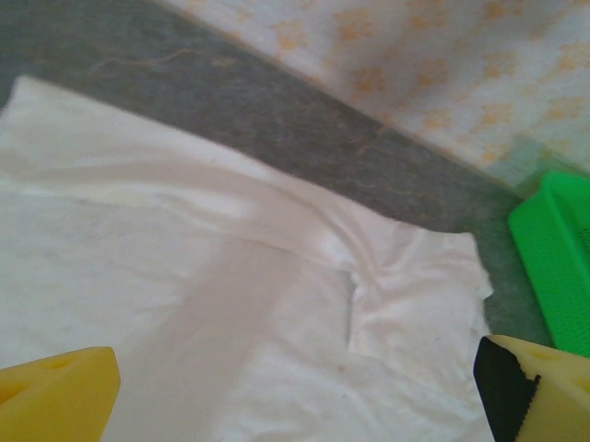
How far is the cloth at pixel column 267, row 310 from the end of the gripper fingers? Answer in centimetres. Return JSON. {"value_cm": 29.6}
